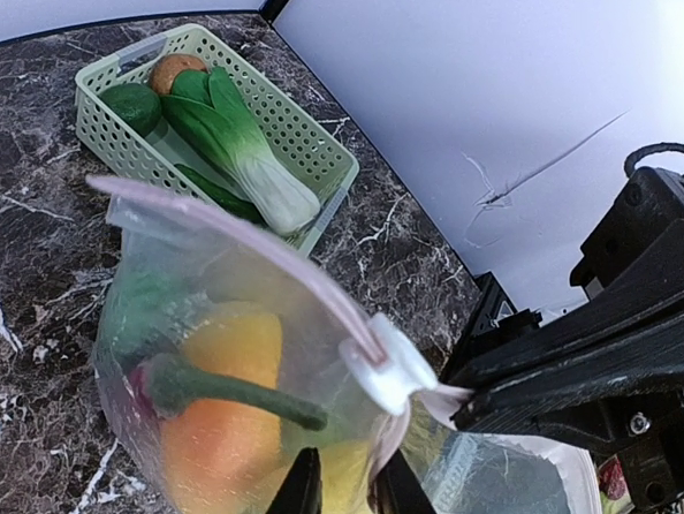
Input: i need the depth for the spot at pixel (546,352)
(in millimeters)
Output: 69 millimeters
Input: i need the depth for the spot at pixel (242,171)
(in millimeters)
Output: 407 millimeters
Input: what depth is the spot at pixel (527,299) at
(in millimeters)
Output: 734 millimeters
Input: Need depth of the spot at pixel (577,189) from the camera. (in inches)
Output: 23.6 inches
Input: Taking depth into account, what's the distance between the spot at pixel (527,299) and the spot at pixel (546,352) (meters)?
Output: 0.747 meters
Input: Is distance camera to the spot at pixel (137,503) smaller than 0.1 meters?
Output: No
